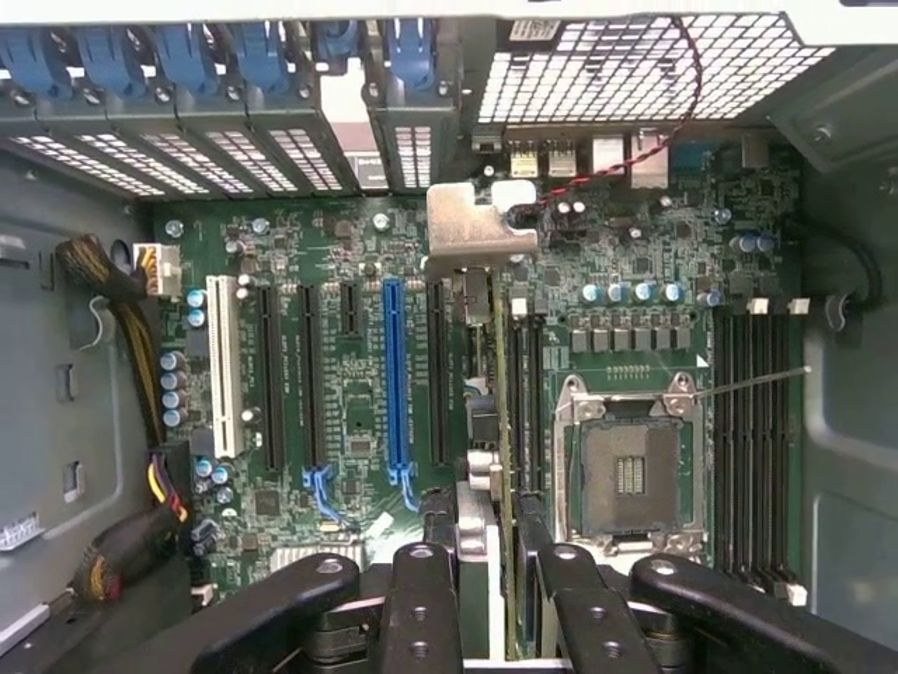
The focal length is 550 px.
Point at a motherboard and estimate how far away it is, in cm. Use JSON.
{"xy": [331, 372], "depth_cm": 27.2}
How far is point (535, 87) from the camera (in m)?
0.199
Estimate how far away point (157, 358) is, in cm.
26.4
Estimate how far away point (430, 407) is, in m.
0.270
